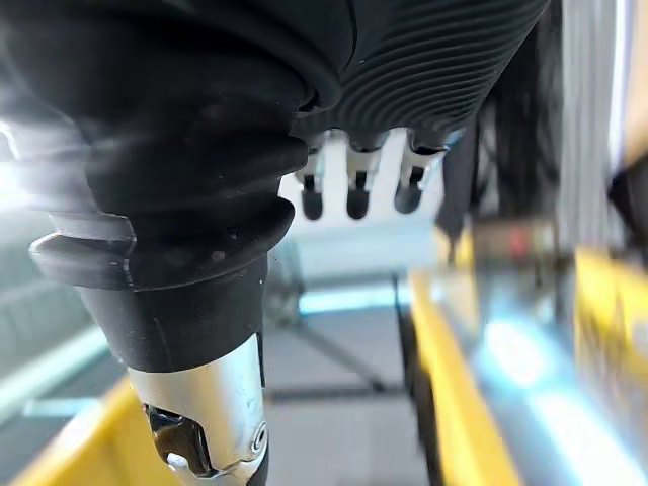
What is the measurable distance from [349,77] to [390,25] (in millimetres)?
17

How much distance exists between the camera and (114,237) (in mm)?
58

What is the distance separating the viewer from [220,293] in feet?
0.238

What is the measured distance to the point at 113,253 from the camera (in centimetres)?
5.8

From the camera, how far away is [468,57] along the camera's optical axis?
80 mm

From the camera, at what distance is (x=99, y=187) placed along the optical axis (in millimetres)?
52

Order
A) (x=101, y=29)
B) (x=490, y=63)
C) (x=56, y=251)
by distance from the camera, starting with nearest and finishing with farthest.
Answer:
(x=101, y=29), (x=56, y=251), (x=490, y=63)

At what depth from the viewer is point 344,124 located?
106 mm

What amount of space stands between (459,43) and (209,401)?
0.377 ft

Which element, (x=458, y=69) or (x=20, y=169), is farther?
(x=458, y=69)

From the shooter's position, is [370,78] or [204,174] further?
[370,78]

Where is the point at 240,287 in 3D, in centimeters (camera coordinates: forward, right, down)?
(7.6, -1.9, 0.8)

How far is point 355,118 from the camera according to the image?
0.102 meters

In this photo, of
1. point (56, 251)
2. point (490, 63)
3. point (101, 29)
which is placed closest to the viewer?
point (101, 29)

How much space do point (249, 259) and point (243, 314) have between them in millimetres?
19

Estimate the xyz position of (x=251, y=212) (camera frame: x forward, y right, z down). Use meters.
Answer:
(0.073, -0.016, -0.010)

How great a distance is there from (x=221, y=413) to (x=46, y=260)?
0.060m

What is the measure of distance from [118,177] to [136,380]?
0.058 m

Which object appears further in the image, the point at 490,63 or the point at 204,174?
the point at 490,63

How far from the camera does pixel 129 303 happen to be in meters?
0.067

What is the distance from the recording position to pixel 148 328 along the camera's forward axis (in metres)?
0.072

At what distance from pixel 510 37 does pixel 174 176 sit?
0.085m

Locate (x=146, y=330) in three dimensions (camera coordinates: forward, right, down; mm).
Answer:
(72, -40, 18)
